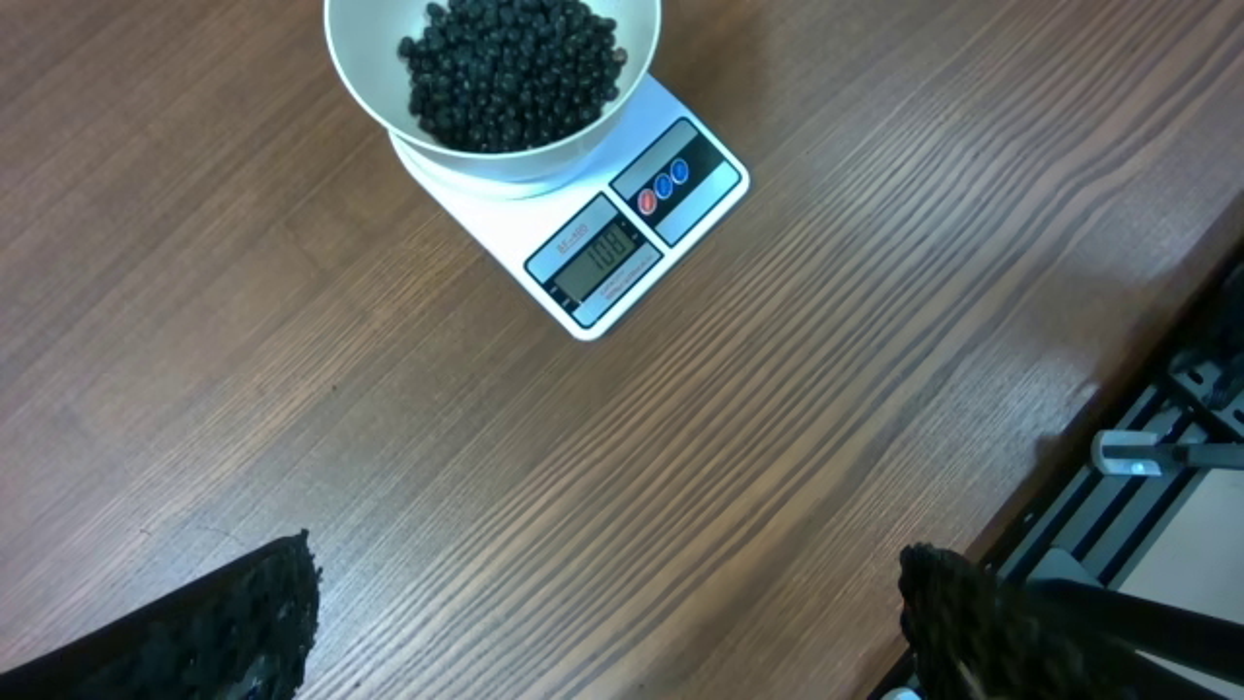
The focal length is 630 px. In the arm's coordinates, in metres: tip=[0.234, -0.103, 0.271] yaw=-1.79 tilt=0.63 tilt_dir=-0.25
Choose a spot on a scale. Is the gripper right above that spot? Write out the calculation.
Scale: at (589, 232)
Where the gripper would land: (612, 492)
Offset right in the image ~ -0.015 m
Offset up in the image ~ 0.152 m
Image right, in the arm's axes = (cos(yaw), sin(yaw)) = (cos(-1.79), sin(-1.79)) = (-0.217, -0.976)
Image up, in the arm's axes = (-sin(yaw), cos(yaw)) = (0.976, -0.217)
Move = offset right * image right + offset up * image up = -0.015 * (-0.217, -0.976) + 0.152 * (0.976, -0.217) = (0.152, -0.018) m
New position = tip + move = (0.234, -0.103) + (0.152, -0.018) = (0.386, -0.121) m
Length of the move = sqrt(0.152**2 + (-0.018)**2) = 0.153 m
Lined up (within 0.02 m)? 0.153 >= 0.02, so no
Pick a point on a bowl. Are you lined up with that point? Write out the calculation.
Bowl: at (352, 30)
Where the gripper would land: (612, 492)
Offset right in the image ~ -0.135 m
Offset up in the image ~ 0.234 m
Image right, in the arm's axes = (cos(yaw), sin(yaw)) = (cos(-1.79), sin(-1.79)) = (-0.217, -0.976)
Image up, in the arm's axes = (-sin(yaw), cos(yaw)) = (0.976, -0.217)
Move = offset right * image right + offset up * image up = -0.135 * (-0.217, -0.976) + 0.234 * (0.976, -0.217) = (0.258, 0.081) m
New position = tip + move = (0.234, -0.103) + (0.258, 0.081) = (0.492, -0.022) m
Length of the move = sqrt(0.258**2 + 0.081**2) = 0.270 m
Lined up (within 0.02 m)? 0.270 >= 0.02, so no
